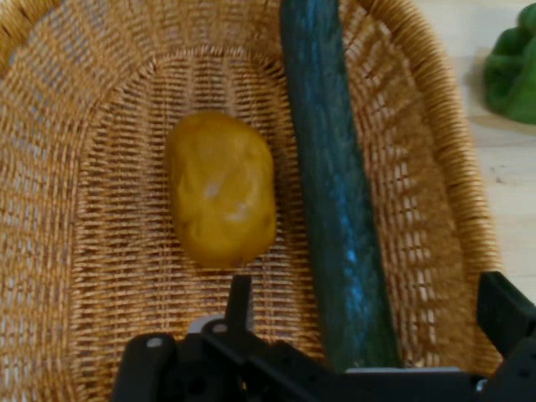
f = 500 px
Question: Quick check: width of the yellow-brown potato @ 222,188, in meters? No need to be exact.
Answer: 0.06 meters

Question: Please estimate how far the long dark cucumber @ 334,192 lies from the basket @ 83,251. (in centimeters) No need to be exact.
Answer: 15 centimeters

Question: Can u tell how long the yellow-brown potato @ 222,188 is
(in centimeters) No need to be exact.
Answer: 9 centimeters

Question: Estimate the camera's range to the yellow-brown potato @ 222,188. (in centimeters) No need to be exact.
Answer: 27 centimeters

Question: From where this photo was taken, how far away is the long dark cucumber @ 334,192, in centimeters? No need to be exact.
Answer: 27 centimeters

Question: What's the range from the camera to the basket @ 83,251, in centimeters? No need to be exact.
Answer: 31 centimeters

